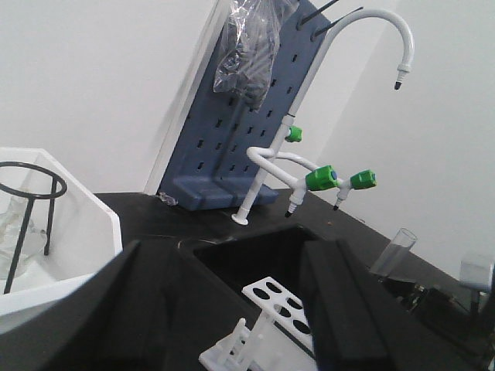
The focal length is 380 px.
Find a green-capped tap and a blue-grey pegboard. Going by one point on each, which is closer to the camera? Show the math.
Green-capped tap: pixel (322, 179), depth: about 67.3 cm
Blue-grey pegboard: pixel (210, 173), depth: about 95.5 cm
Depths: 67.3 < 95.5
Answer: green-capped tap
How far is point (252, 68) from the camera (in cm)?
77.7
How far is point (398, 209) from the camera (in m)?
1.366
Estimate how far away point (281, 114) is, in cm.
107.2
